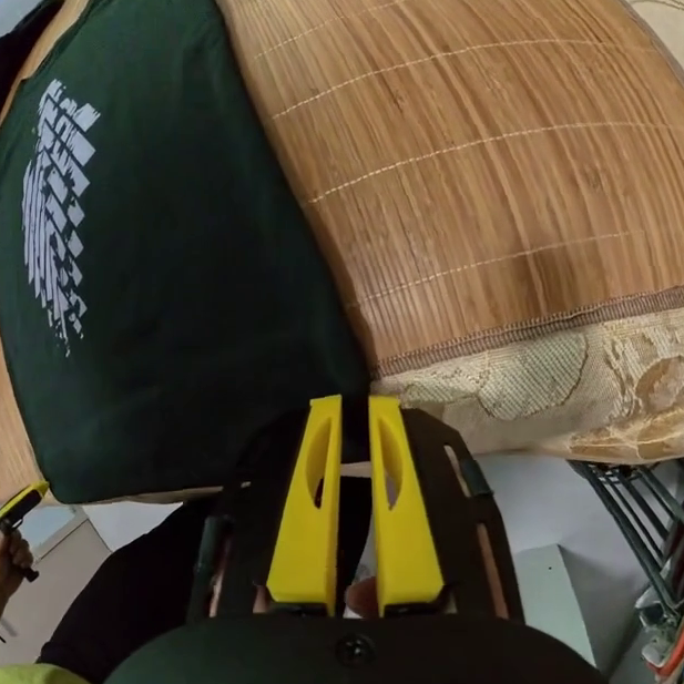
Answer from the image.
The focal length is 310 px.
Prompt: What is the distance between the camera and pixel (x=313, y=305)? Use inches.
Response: 8.6

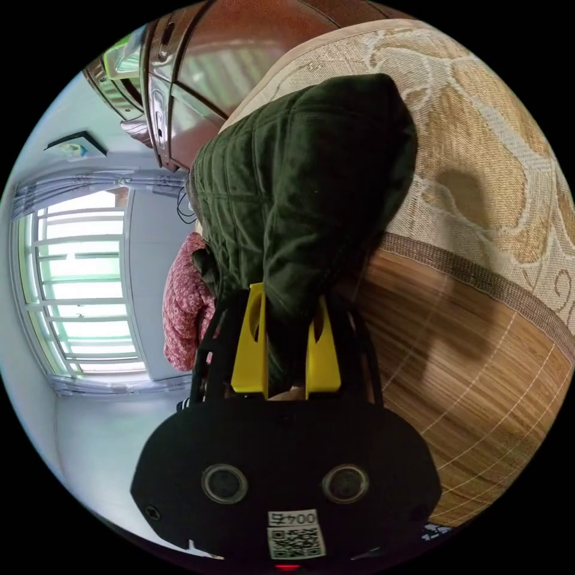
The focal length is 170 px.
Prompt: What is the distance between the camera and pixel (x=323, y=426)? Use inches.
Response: 1.6

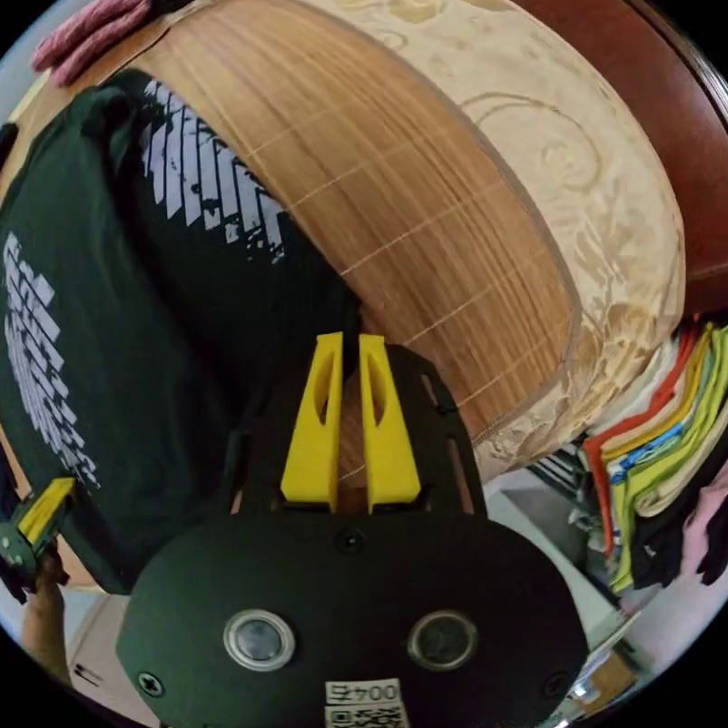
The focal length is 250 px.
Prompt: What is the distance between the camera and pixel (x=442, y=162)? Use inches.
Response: 8.1

